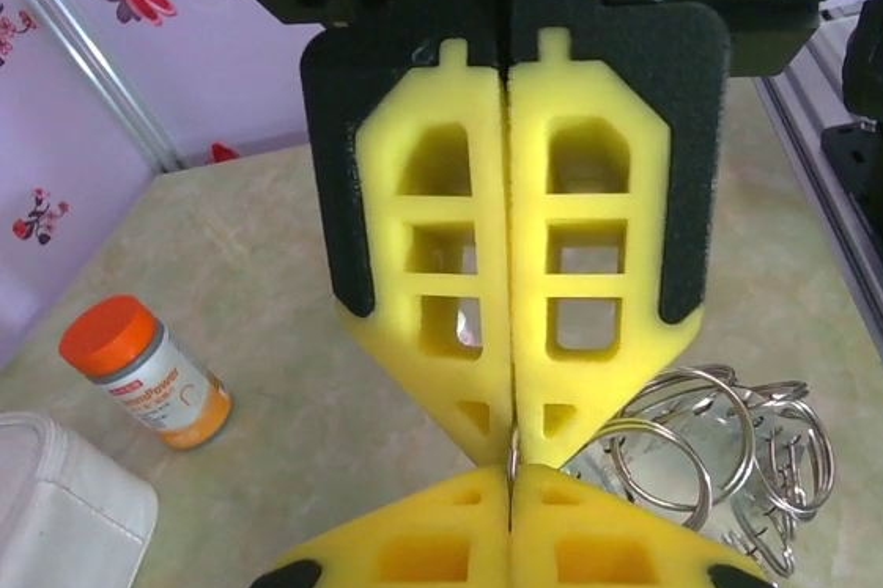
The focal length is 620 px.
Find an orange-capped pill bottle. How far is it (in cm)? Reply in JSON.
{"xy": [117, 341], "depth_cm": 36.4}
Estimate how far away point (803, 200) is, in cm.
44.8
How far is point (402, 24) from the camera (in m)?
0.08
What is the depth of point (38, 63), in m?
0.67
